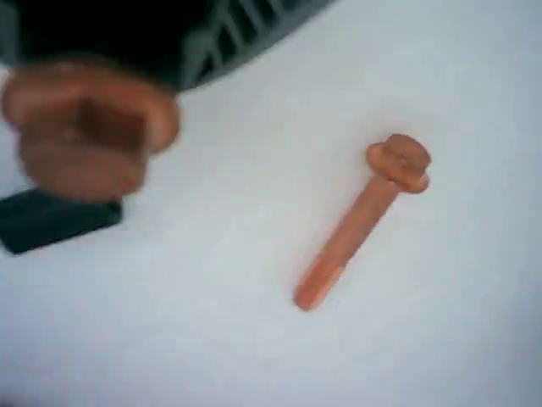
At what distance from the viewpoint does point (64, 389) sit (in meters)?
0.195

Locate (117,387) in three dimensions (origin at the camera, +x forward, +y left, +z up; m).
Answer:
(0.196, 0.084, -0.094)

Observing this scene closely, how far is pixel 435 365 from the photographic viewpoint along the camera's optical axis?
207 mm

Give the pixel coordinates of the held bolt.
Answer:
[89, 127]

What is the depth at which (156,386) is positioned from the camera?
0.197m

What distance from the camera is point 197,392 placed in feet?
0.642

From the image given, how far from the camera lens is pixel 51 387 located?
196mm

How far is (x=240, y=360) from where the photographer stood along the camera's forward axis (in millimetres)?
207

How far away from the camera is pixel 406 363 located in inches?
8.17

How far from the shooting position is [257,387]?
0.198m
